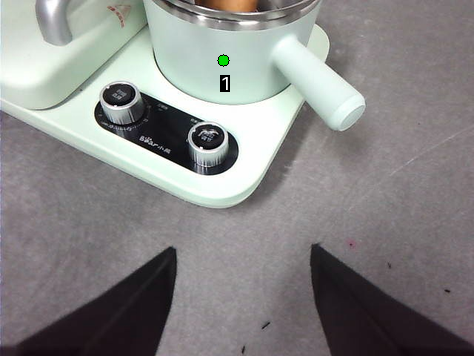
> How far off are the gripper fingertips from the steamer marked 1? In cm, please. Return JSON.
{"result_cm": 19.1}
